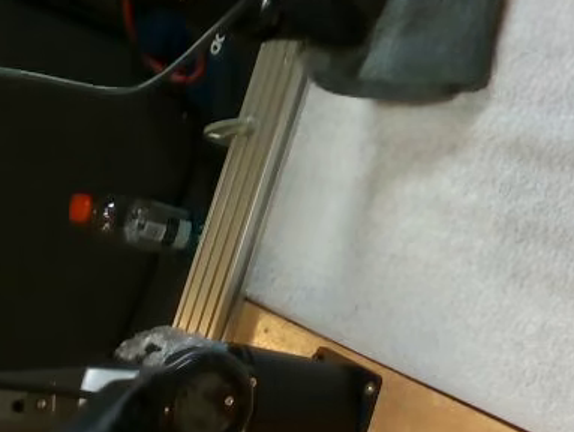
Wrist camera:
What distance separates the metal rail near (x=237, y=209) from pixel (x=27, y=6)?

The distance is about 0.73 meters.

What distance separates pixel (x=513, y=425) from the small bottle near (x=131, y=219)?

The distance is about 0.94 meters.

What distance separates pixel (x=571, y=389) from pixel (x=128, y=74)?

The distance is about 1.10 meters.

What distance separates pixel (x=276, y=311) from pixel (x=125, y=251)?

The distance is about 0.78 meters.

